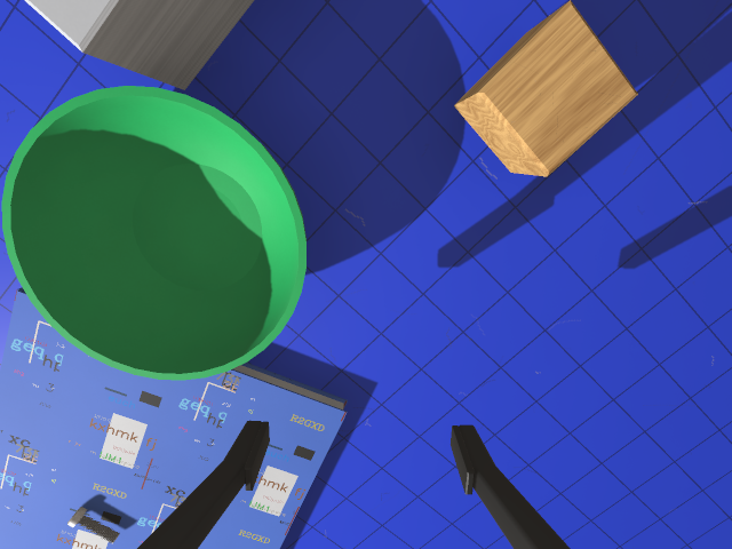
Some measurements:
The camera's distance to the bolt at (93, 525) comes out to 0.217m.
Comparing how far the cube at (547, 95) and the bowl at (154, 232) are from the camera, the nearer is the cube.
The picture puts the spot at (356, 455) at a depth of 0.226m.
Comparing the spot at (56, 397) and the spot at (534, 23), the smaller distance from the camera belongs to the spot at (534, 23).
The segment joining the book at (143, 444) and the bolt at (93, 525) has a length of 0.057m.
In this image, the depth of the book at (143, 444) is roughly 0.209m.
